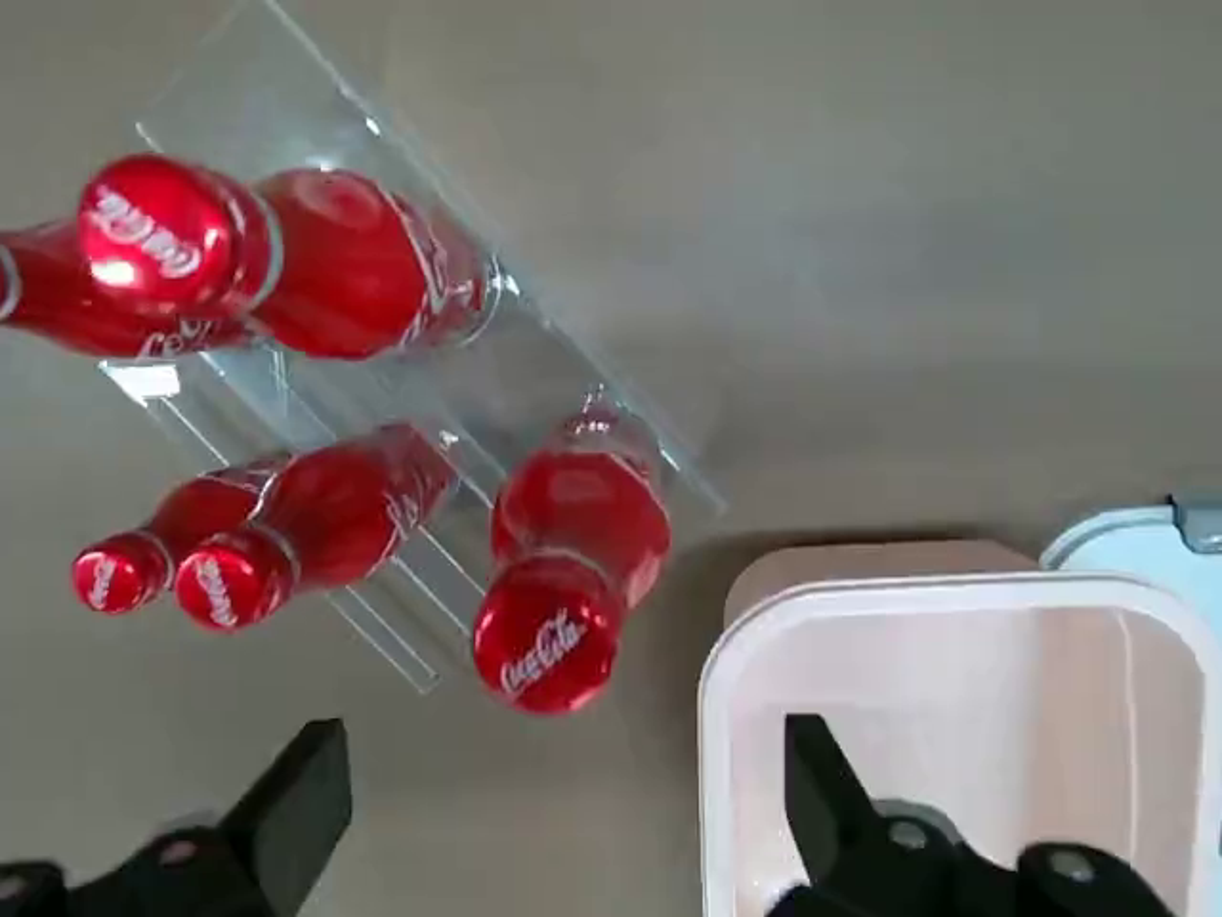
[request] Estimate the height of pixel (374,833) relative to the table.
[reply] ~0 mm
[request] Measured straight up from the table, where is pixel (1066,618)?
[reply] ~30 mm
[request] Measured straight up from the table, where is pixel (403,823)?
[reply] ~0 mm
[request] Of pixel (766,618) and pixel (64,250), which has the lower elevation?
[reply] pixel (766,618)
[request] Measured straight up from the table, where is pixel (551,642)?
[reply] ~333 mm
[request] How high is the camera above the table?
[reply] ~461 mm
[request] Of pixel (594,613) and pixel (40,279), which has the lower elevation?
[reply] pixel (40,279)
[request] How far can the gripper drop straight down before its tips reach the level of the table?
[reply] ~319 mm
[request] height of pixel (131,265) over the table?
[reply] ~334 mm
